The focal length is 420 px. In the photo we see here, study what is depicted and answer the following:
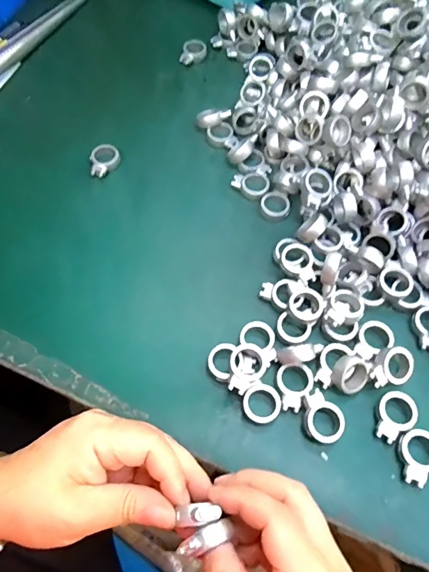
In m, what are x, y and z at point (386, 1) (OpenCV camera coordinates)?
(0.161, -0.265, 0.395)

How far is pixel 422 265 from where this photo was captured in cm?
33.3

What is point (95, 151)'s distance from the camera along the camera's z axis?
0.40 m

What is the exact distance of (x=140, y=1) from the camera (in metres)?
0.52

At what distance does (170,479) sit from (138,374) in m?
0.09

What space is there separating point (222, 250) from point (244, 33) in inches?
10.65

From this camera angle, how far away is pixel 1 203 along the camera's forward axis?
381mm

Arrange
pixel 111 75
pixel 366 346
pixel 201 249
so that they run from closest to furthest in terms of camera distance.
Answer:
pixel 366 346 → pixel 201 249 → pixel 111 75

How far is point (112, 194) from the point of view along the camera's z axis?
389 mm

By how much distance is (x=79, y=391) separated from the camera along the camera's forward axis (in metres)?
0.30

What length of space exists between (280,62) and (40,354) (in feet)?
1.15

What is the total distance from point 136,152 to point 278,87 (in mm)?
157

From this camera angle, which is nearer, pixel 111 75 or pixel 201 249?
pixel 201 249

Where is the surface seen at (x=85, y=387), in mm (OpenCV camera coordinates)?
(-93, 73, 305)

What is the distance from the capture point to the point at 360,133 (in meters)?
0.37

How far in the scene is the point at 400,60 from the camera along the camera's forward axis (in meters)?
0.39

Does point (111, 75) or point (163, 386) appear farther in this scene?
point (111, 75)

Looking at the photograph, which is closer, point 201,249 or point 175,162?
point 201,249

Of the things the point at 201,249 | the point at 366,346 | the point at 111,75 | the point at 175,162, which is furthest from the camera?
the point at 111,75

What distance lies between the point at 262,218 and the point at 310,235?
0.05m

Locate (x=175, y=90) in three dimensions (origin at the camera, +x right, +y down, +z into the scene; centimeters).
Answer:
(-4.2, -20.8, 45.1)

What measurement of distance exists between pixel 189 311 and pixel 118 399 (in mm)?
84

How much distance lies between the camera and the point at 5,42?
454 mm
